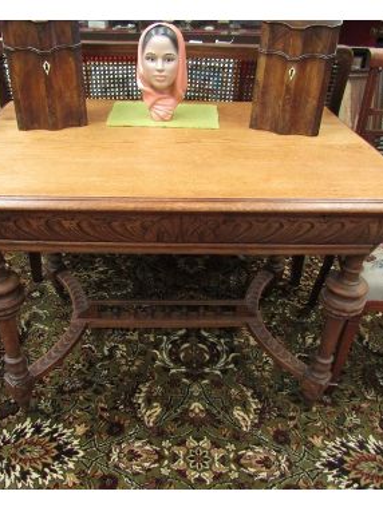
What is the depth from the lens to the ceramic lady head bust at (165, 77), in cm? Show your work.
Edge pixels: (159, 22), (164, 121)
Real size parallel to the image plane ≈ 28.8 cm
Size in pixels = √((164 - 159)² + (121 - 22)²) = 99 px
Focal length ≈ 430 px
Depth = focal length × real size / size in pixels = 430 × 28.8 / 99 = 125.1 cm
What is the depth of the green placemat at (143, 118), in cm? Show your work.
Edge pixels: (109, 113), (218, 115)
Real size parallel to the image plane ≈ 35.2 cm
Size in pixels = √((218 - 109)² + (115 - 113)²) = 109 px
Depth = focal length × real size / size in pixels = 430 × 35.2 / 109 = 138.9 cm
